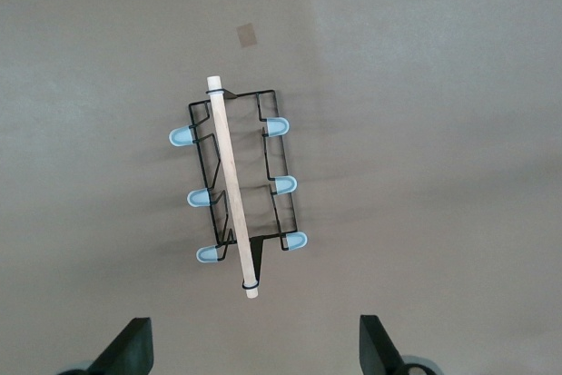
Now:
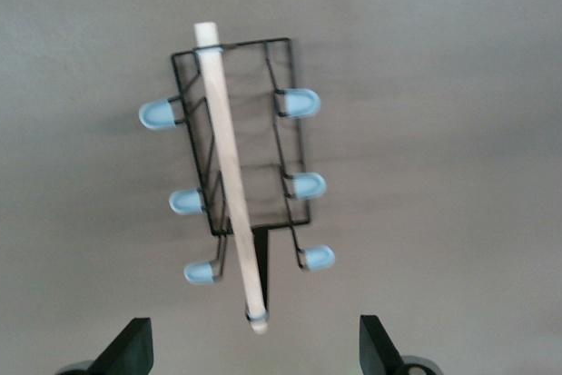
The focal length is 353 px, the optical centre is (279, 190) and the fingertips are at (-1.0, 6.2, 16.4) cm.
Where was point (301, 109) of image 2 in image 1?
[278, 131]
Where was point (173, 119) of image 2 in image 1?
[192, 139]
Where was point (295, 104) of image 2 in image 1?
[273, 128]
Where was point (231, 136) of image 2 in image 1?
[230, 148]
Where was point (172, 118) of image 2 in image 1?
[191, 139]
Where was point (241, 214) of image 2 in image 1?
[237, 202]
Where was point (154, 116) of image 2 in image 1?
[179, 138]
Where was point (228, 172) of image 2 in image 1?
[227, 170]
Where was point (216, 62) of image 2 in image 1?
[220, 99]
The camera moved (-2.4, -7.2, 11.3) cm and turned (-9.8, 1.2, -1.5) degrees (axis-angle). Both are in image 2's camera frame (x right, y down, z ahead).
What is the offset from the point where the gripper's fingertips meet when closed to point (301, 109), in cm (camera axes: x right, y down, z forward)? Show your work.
In image 1: (278, 131)
Lens distortion: small
With the camera's turn undone = (278, 131) rotated by (9.8, -1.2, 1.5) degrees = (273, 66)
Disparity in y = 66 - 109 = -43 px
Pixels from centre = 66 - 190 = -124 px
Depth = (focal length * move down - pixels from centre * move ahead) / disparity = (353 * (-7.2) - (-124) * 11.3) / (-43) = (-2541.6 - (-1401.2)) / (-43) = -1140.4 / (-43) = 26.5 cm
Right of the camera = (x - centre x) * depth / focal length = (301 - 279) * 26.5 / 353 = 1.7 cm
Down from the camera = (y - centre y) * depth / focal length = (109 - 190) * 26.5 / 353 = -6.1 cm
Offset = (right, down, depth) - fingertips = (1.7, -6.1, 26.5) - (-1.0, 6.2, 16.4) = (2.7, -12.3, 10.1) cm
If I closed now, would that point be between the fingertips? no
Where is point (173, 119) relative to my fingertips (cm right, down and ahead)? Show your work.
In image 1: (192, 139)
Lens distortion: small
With the camera's turn undone = (192, 139) rotated by (9.8, -1.2, 1.5) degrees = (183, 72)
Disparity in y = 72 - 119 = -47 px
Pixels from centre = 72 - 190 = -118 px
Depth = (focal length * move down - pixels from centre * move ahead) / disparity = (353 * (-7.2) - (-118) * 11.3) / (-47) = (-2541.6 - (-1333.4)) / (-47) = -1208.2 / (-47) = 25.7 cm
Right of the camera = (x - centre x) * depth / focal length = (173 - 279) * 25.7 / 353 = -7.7 cm
Down from the camera = (y - centre y) * depth / focal length = (119 - 190) * 25.7 / 353 = -5.2 cm
Offset = (right, down, depth) - fingertips = (-7.7, -5.2, 25.7) - (-1.0, 6.2, 16.4) = (-6.7, -11.4, 9.3) cm
If I closed now, would that point be between the fingertips? no
